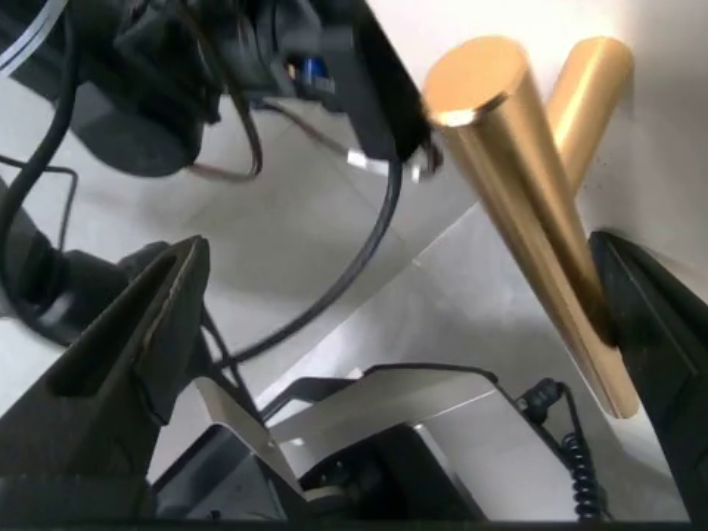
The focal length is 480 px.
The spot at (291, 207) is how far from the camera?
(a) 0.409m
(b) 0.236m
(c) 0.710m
c
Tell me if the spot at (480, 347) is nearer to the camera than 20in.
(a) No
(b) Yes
a
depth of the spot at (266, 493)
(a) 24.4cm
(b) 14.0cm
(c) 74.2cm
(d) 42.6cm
d
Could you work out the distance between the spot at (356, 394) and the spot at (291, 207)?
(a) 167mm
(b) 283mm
b
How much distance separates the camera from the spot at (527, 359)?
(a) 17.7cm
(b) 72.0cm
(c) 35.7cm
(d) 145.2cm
b
